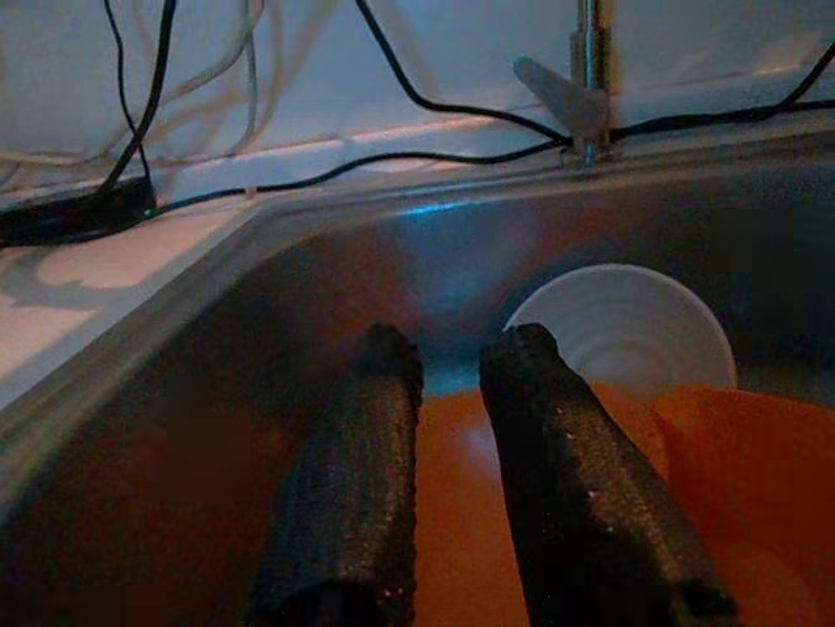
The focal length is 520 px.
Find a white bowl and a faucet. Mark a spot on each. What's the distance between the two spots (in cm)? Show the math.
White bowl: at (630, 329), depth ≈ 36.2 cm
Faucet: at (578, 103), depth ≈ 35.8 cm
Offset across the image ≈ 16.1 cm
Depth offset = 36.2 - 35.8 = 0.4 cm
Straight-line distance = √(offset across the image² + depth offset²) = √(16.1² + 0.4²) = 16.1 cm
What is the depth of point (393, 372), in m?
0.08
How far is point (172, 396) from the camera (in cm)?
26.2
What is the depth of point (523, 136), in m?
0.44
